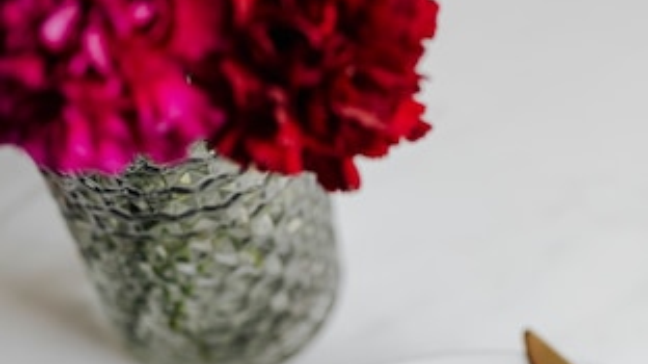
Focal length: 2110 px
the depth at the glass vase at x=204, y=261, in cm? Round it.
72 centimetres from the camera.

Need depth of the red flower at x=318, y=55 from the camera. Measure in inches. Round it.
Depth: 22 inches.

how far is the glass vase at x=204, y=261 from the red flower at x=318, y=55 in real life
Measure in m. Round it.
Around 0.18 metres, point to point.

